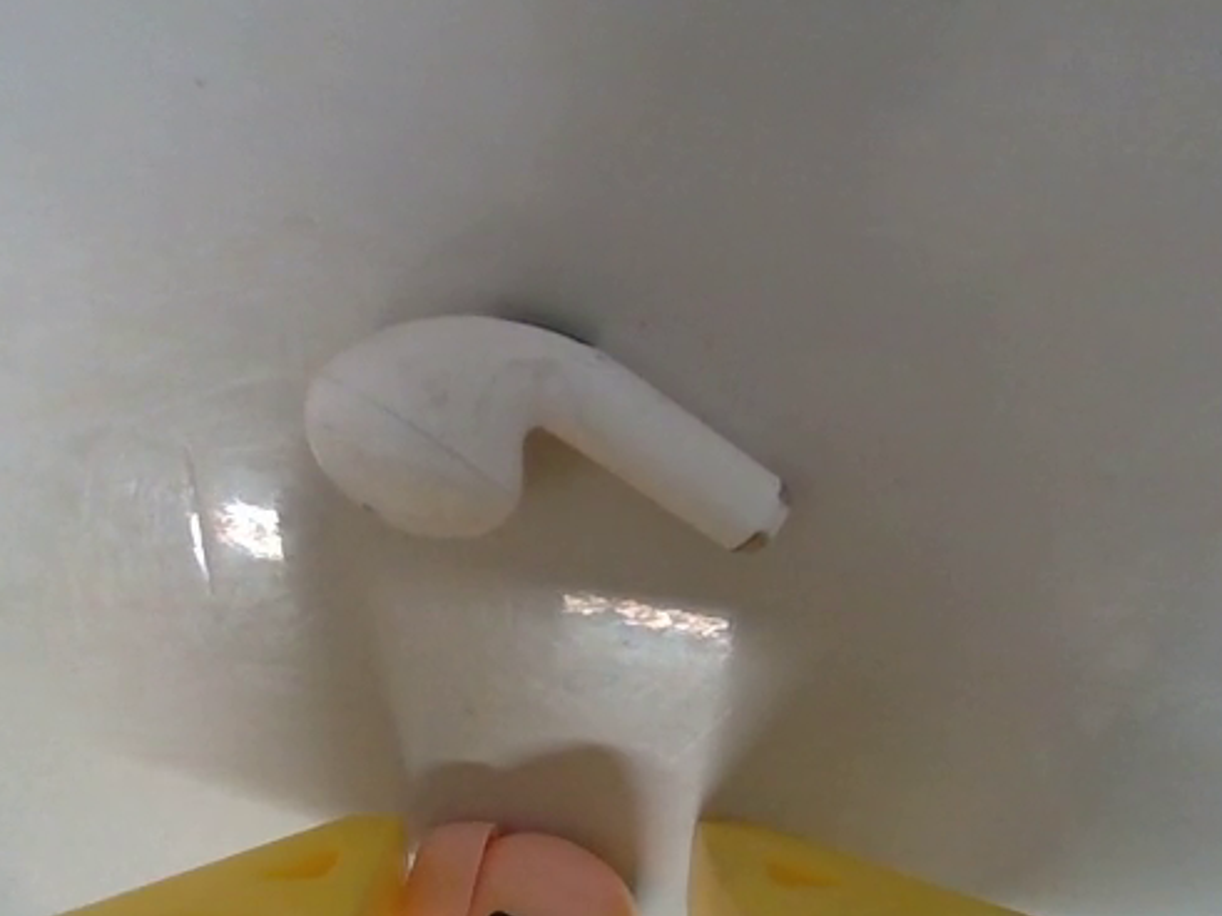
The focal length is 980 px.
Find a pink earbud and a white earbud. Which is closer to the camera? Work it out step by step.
Pink earbud: pixel (523, 909), depth ≈ 8.3 cm
White earbud: pixel (424, 411), depth ≈ 6.2 cm
Compare the depths: 6.2 < 8.3
Closer to the camera: white earbud
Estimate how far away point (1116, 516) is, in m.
0.069
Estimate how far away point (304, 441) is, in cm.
7.5
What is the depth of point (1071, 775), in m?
0.082
